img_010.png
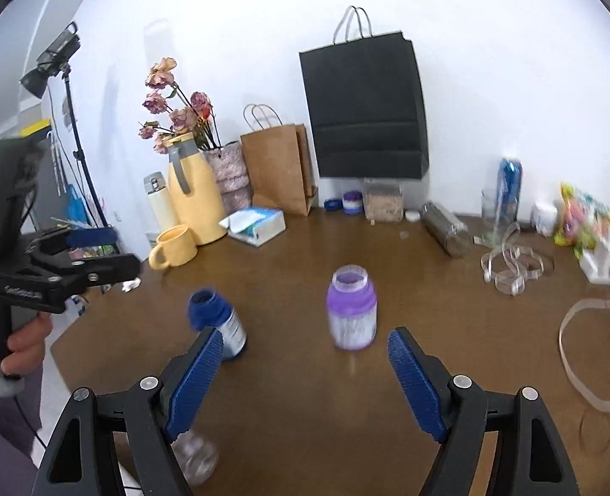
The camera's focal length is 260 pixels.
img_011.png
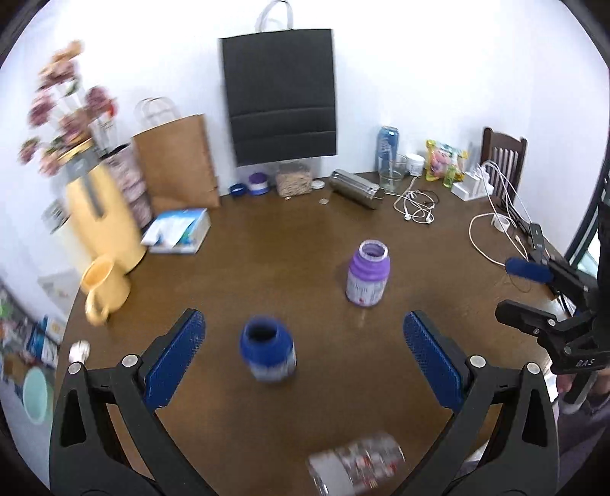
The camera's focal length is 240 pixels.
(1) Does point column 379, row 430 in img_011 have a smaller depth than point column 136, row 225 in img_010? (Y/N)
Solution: Y
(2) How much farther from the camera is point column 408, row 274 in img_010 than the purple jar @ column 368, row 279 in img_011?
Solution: 119 millimetres
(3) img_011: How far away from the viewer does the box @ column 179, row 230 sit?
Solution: 447 millimetres
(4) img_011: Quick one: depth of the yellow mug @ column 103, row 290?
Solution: 321 millimetres
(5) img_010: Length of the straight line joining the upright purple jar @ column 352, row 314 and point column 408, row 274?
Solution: 200 millimetres
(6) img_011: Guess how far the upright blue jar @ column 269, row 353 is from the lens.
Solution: 224 millimetres
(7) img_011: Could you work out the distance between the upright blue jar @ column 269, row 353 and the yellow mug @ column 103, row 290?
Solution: 359 millimetres
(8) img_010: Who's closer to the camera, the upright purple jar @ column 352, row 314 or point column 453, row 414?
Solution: point column 453, row 414
